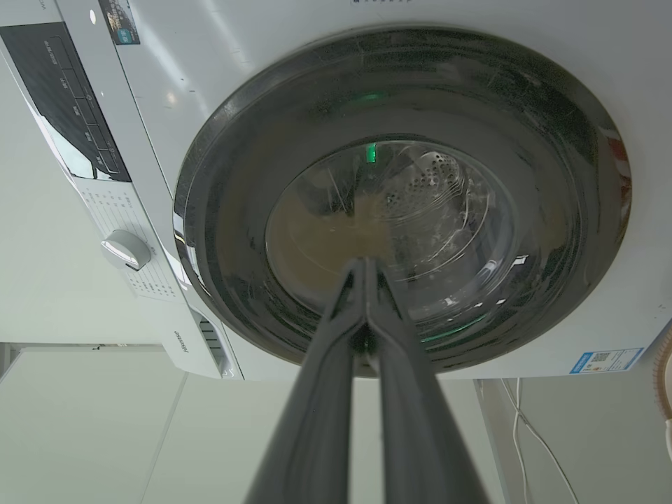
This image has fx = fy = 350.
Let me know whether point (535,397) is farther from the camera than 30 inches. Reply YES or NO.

YES

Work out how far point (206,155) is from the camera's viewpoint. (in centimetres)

roughly 33.8 centimetres

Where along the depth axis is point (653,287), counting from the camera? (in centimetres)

roughly 46.4 centimetres

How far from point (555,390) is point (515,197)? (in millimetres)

roughly 803 millimetres

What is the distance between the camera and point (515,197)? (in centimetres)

roughly 35.4 centimetres

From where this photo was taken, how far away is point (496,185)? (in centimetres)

roughly 35.2 centimetres

